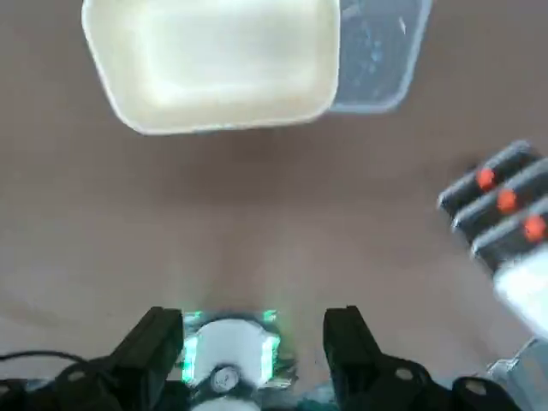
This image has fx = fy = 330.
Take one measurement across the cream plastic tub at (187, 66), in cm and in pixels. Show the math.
Real size ~ 20.2 cm
Edges: (97, 67), (337, 67)
Size in pixels = 337 - 97 = 240 px
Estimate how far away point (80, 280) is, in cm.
56.8
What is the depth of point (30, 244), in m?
0.514
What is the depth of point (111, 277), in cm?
56.6
